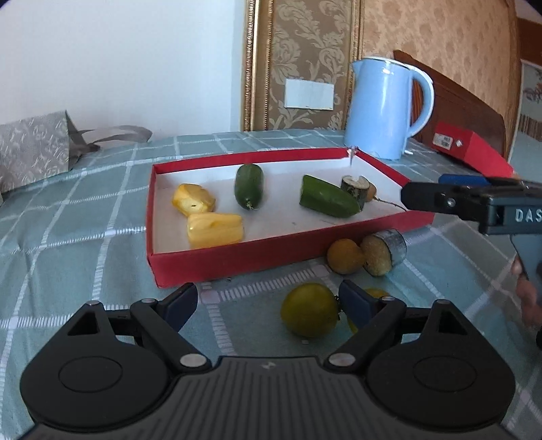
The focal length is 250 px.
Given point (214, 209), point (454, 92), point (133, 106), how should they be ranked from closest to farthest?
point (214, 209)
point (133, 106)
point (454, 92)

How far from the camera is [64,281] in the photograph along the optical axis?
0.532 feet

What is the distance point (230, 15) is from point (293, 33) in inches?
7.76

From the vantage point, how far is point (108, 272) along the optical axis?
17.9cm

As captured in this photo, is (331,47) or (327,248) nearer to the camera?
(327,248)

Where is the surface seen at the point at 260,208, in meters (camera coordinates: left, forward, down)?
(0.009, 0.279, -0.019)

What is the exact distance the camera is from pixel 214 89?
66.9 centimetres

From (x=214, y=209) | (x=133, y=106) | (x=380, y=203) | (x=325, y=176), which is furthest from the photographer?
(x=133, y=106)

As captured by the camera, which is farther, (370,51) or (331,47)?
(370,51)

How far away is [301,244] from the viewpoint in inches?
7.65

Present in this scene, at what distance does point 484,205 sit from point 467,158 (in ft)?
2.10

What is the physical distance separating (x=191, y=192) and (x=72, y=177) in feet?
0.94

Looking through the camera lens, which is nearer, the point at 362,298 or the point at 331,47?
the point at 362,298

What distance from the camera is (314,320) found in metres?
0.14

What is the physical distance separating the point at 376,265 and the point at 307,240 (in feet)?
0.20

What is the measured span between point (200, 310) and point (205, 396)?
0.396 ft

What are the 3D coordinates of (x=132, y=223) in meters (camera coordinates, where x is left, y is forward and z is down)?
(0.144, 0.242, -0.002)

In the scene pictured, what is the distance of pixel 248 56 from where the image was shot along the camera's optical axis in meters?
0.56

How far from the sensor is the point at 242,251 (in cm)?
17.8

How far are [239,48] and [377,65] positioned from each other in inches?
14.49

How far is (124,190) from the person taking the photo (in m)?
0.31

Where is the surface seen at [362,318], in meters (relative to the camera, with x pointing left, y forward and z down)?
(-0.042, 0.102, 0.041)

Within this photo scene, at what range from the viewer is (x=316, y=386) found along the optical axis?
0.169 ft
